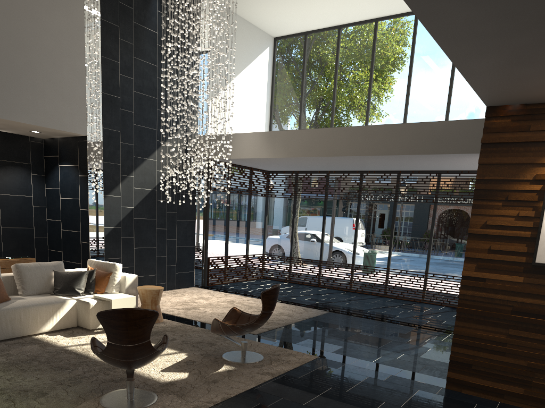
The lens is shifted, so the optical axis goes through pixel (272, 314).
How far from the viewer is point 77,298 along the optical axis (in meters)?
6.30

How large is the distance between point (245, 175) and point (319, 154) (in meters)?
2.95

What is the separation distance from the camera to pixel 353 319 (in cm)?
803

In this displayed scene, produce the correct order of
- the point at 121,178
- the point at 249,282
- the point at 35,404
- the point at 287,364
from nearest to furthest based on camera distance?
the point at 35,404
the point at 287,364
the point at 121,178
the point at 249,282

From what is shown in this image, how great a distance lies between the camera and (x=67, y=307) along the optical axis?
6.12 meters

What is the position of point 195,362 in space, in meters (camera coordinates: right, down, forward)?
(-0.88, 0.55, 5.19)

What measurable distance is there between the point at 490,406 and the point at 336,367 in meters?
1.65

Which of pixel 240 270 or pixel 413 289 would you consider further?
pixel 240 270

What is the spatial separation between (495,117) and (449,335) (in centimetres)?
377

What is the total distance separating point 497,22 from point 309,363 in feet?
12.2

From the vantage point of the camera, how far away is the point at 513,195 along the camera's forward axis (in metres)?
4.25

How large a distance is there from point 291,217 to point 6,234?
6398mm

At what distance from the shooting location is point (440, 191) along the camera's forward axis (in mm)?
9588

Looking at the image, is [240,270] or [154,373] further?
[240,270]

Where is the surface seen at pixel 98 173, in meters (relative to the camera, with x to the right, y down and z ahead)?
(-2.99, -2.42, 7.88)

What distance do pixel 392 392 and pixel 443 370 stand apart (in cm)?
118

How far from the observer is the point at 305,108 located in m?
11.0

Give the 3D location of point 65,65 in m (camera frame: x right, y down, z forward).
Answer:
(-3.21, -3.86, 7.10)

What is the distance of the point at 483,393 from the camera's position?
4658 millimetres

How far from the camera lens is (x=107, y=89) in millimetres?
7765

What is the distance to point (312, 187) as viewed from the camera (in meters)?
11.1

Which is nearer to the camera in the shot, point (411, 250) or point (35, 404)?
point (35, 404)

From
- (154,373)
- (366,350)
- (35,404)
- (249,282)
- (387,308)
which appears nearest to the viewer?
(35,404)
